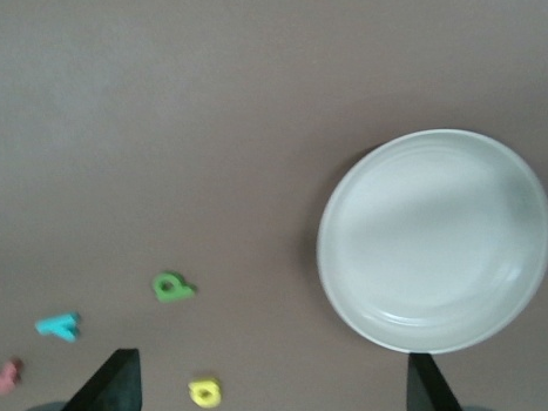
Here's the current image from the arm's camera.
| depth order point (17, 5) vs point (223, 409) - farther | Point (223, 409). |
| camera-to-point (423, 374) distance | 12.8 centimetres. |
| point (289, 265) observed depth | 40.8 centimetres. |
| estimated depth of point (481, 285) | 39.9 centimetres. |
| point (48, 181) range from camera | 39.8 centimetres. |
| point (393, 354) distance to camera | 42.5 centimetres. |
